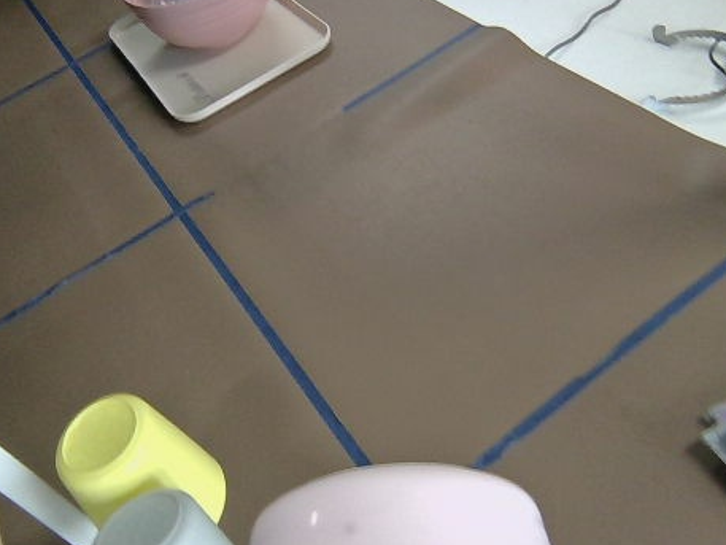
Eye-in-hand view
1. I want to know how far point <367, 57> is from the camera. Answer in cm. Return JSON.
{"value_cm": 83.9}
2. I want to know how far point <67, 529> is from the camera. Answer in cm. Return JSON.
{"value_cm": 46.5}
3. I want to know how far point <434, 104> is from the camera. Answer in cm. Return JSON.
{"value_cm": 75.9}
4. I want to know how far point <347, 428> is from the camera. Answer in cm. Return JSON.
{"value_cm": 54.6}
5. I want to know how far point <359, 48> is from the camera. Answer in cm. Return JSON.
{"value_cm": 85.8}
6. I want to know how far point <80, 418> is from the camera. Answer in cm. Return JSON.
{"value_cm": 41.1}
